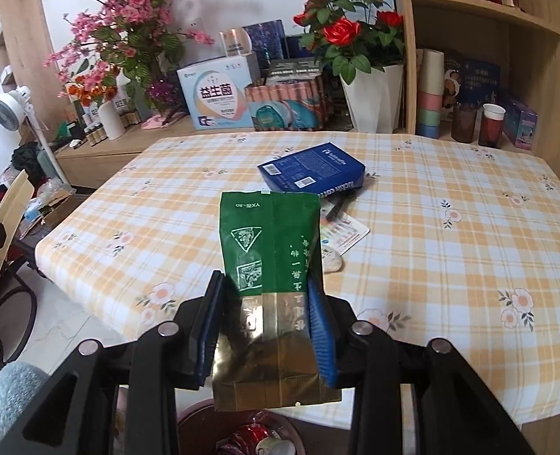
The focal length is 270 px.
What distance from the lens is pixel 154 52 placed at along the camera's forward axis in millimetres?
893

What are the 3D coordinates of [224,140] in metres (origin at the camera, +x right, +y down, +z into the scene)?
(-0.151, -0.238, 0.702)

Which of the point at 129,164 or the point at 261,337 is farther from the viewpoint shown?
the point at 129,164

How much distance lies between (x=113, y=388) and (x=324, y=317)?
0.246 ft

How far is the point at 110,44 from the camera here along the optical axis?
2.511 feet

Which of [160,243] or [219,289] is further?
[160,243]

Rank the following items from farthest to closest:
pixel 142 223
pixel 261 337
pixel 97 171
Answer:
1. pixel 97 171
2. pixel 142 223
3. pixel 261 337

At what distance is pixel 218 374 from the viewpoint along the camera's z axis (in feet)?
0.330

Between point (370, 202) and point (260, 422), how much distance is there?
22.25 inches

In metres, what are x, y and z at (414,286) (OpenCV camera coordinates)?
(0.162, 0.072, 0.292)

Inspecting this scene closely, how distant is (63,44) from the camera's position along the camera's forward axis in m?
1.088

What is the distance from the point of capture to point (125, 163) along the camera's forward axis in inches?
39.76

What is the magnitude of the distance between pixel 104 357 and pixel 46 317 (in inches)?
55.59

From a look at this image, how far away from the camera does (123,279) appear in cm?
36.6

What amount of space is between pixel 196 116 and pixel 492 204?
91.2cm

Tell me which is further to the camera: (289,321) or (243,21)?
(243,21)

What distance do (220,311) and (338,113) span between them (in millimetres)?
809

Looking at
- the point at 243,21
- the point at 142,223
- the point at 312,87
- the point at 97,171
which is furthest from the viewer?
the point at 97,171

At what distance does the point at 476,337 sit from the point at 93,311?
0.532 metres

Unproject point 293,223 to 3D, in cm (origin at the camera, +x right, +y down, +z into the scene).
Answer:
(0.7, -0.2, 13.4)

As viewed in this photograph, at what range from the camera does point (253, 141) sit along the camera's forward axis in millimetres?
661

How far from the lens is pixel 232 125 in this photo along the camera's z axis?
839 mm

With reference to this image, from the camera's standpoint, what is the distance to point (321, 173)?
42.5 centimetres
